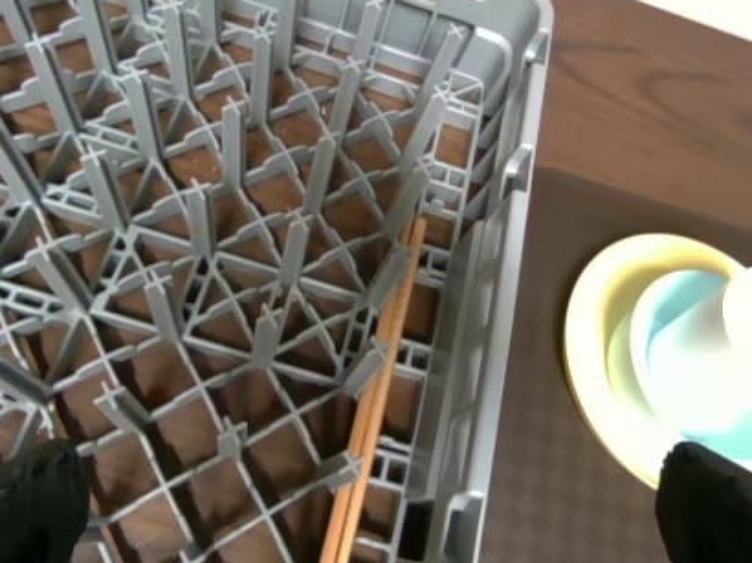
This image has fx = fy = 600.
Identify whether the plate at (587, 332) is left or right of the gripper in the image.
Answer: right
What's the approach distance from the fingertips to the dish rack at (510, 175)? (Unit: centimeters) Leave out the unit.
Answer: 25.7
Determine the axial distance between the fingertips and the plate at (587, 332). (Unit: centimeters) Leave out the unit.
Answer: 26.0
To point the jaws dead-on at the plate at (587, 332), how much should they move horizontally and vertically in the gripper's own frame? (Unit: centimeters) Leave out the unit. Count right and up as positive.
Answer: [14.5, -13.8]
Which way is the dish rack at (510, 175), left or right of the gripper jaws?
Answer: right
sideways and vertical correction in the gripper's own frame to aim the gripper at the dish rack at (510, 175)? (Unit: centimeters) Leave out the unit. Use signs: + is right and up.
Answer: [8.2, -3.0]
